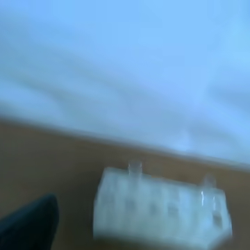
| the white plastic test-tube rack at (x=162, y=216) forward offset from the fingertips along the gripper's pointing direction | 0.143 m |
